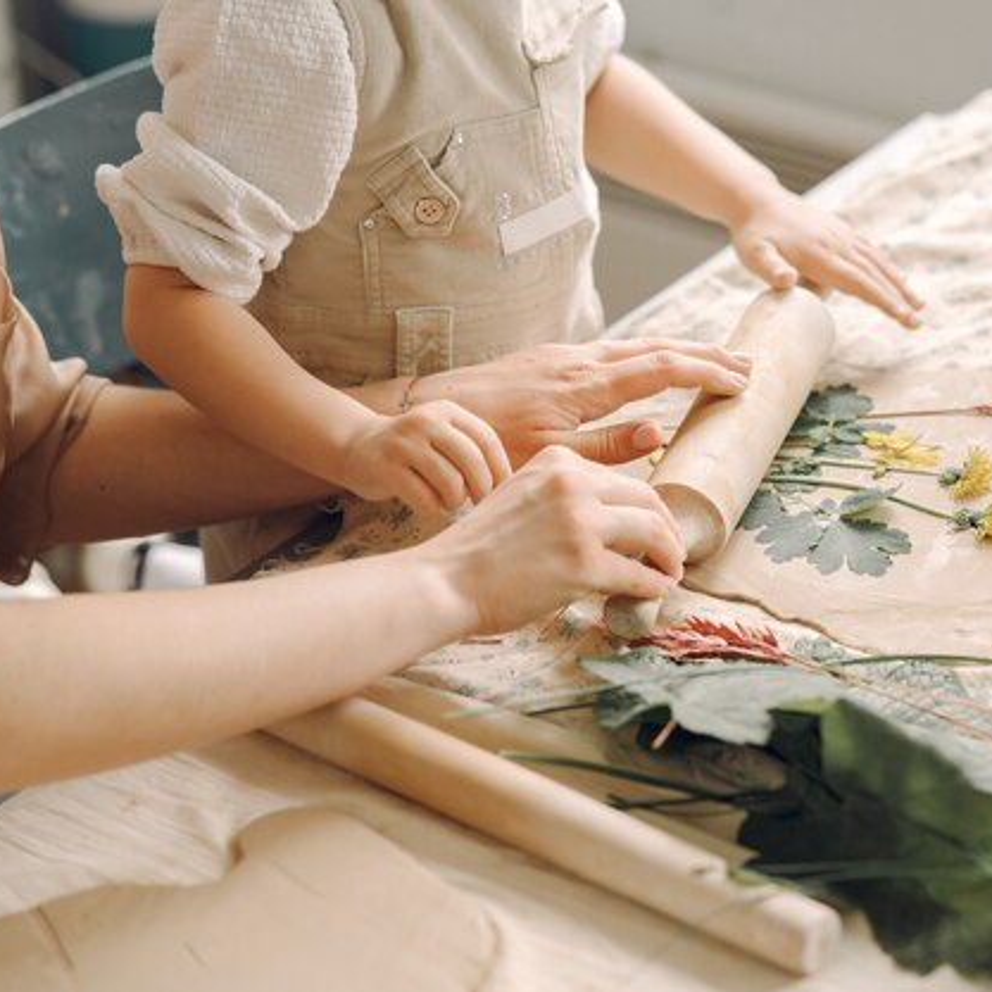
**Question:** 0.02 m of clearance, enough for the wooden rolling pin at (569, 831)? True or false?
**Answer:** false

